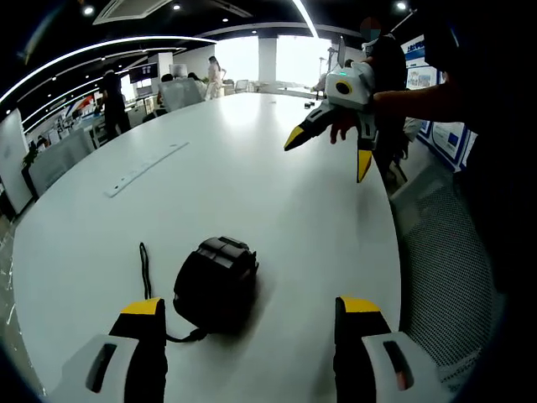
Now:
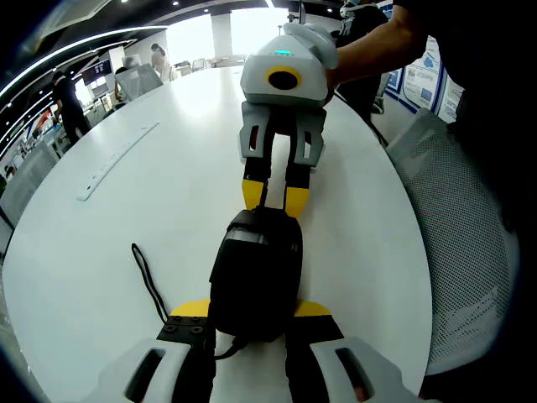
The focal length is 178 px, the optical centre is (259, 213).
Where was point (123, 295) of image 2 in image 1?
[123, 277]
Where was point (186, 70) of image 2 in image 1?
[229, 88]
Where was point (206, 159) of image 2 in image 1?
[219, 187]
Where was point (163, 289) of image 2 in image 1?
[154, 281]
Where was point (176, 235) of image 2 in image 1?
[177, 244]
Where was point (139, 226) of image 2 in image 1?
[151, 229]
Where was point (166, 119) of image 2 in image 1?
[197, 139]
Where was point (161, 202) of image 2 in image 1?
[173, 215]
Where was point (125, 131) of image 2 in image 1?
[160, 141]
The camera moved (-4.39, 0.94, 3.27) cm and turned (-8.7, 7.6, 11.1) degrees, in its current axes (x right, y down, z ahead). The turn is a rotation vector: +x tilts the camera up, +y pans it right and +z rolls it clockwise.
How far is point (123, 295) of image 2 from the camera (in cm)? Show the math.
In image 1: (123, 277)
Lens distortion: too large to triangulate
Depth by eye ≈ 13.9 cm
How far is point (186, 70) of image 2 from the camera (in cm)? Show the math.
In image 1: (229, 88)
Lens distortion: too large to triangulate
Depth by eye ≈ 292.9 cm
